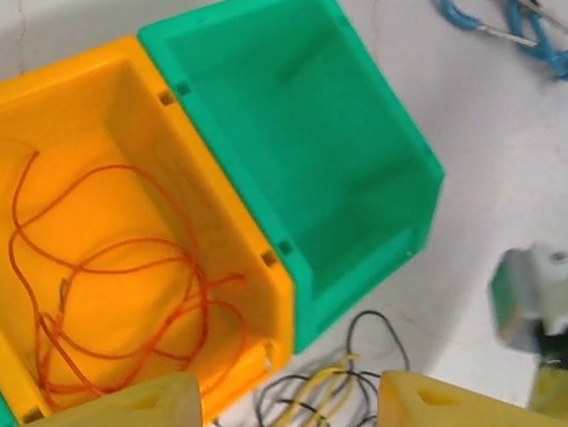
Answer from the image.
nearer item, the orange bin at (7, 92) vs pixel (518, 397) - The orange bin at (7, 92)
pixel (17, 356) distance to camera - 7.8 inches
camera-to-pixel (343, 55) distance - 12.2 inches
